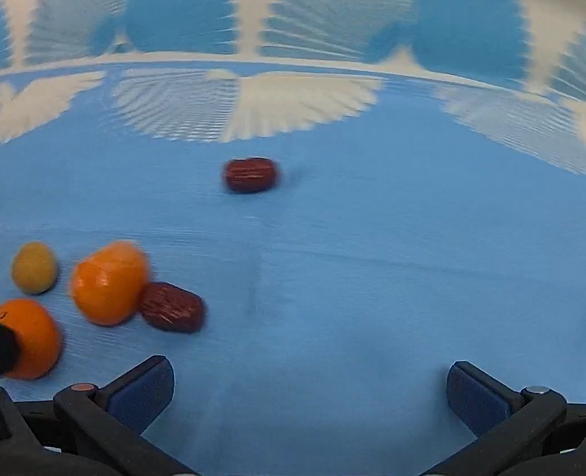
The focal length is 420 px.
[request] How far back from the lens is the spot at pixel column 83, row 166?
[reply] about 29.5 cm
[request] How far from the camera would you say the spot at pixel column 73, row 346 is?
[reply] about 17.4 cm
[request] Which of the two, the spot at pixel column 440, row 90 or the spot at pixel column 430, row 137, is further from the camera?
[reply] the spot at pixel column 440, row 90
[request] If you measured from the camera, would the spot at pixel column 2, row 259 or the spot at pixel column 307, row 319 be closer?
[reply] the spot at pixel column 307, row 319
